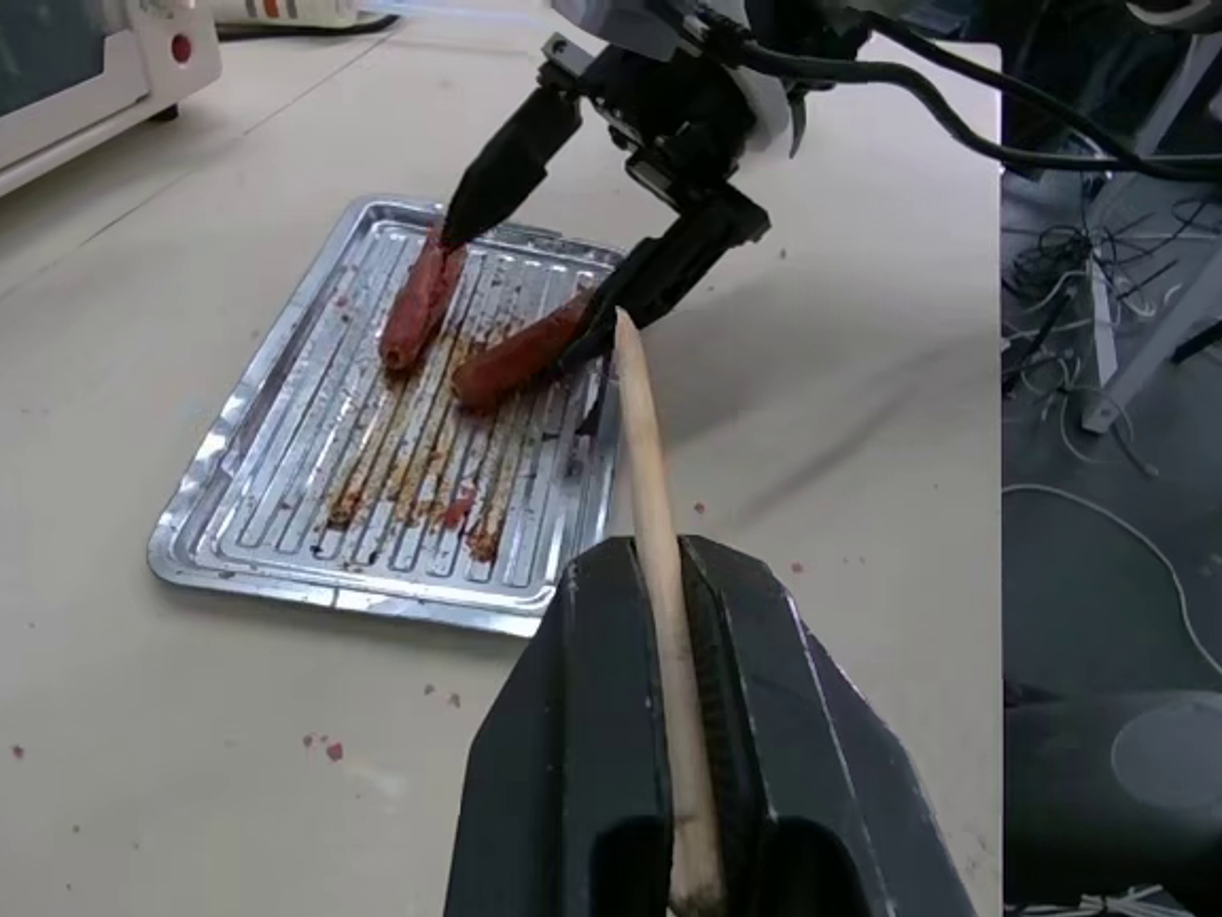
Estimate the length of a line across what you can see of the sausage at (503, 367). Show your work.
Actual size ≈ 5.8 cm
Edges: (457, 398), (583, 315)
Apparent size = √((583 - 457)² + (398 - 315)²) = 151 px
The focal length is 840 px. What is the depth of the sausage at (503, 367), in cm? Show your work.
Distance from the camera = focal length · actual size / apparent size = 840 · 5.8 / 151 = 32.3 cm
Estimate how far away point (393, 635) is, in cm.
25.6
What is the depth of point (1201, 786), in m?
0.351
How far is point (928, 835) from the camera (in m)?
0.060
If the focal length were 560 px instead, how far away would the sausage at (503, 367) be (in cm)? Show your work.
Distance from the camera = focal length · actual size / apparent size = 560 · 5.8 / 151 = 21.5 cm
